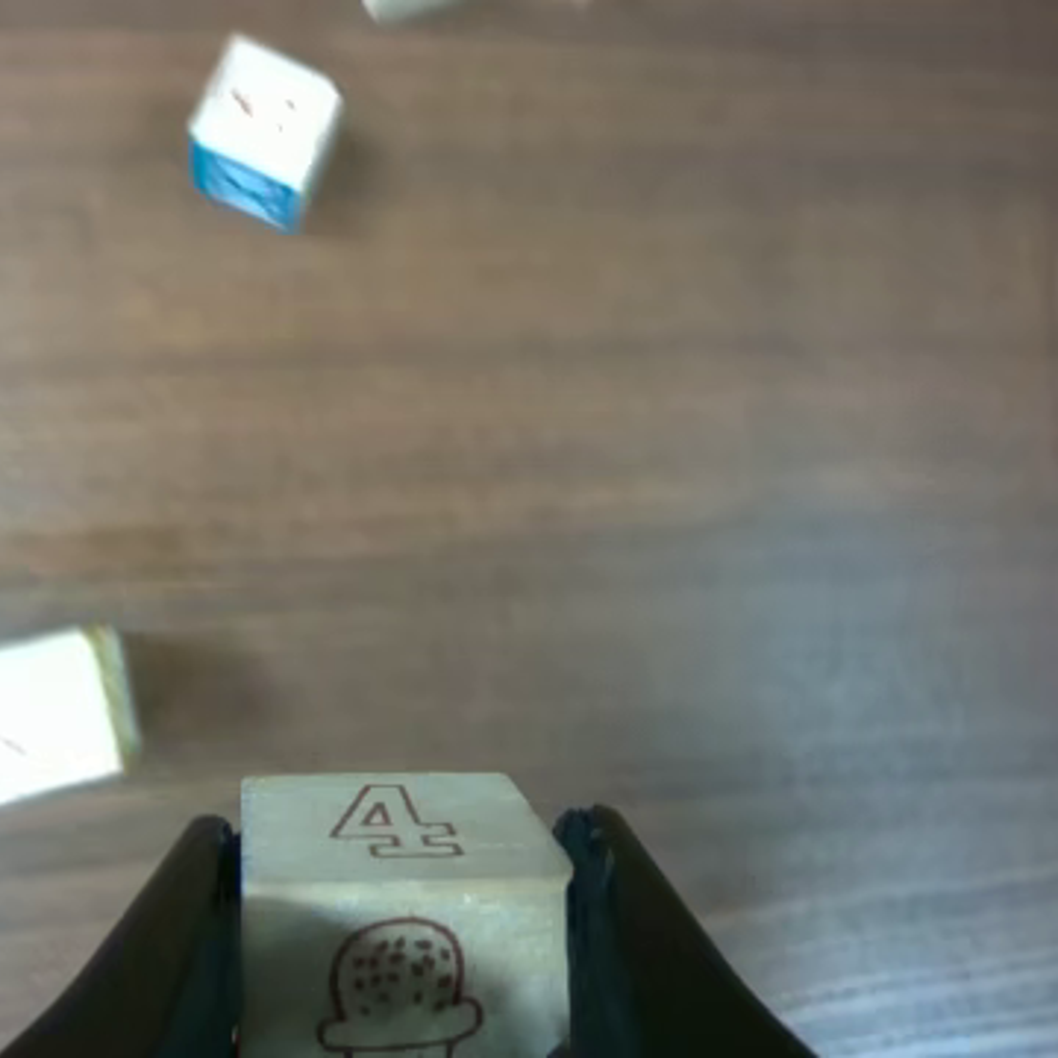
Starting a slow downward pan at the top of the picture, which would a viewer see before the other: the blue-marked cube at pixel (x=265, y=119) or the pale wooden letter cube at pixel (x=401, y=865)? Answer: the blue-marked cube
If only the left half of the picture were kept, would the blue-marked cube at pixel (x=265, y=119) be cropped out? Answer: no
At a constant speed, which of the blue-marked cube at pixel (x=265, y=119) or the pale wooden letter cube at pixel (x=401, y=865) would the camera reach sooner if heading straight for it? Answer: the pale wooden letter cube
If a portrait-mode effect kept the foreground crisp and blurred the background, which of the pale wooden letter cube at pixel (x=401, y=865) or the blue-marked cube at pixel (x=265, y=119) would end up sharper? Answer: the pale wooden letter cube
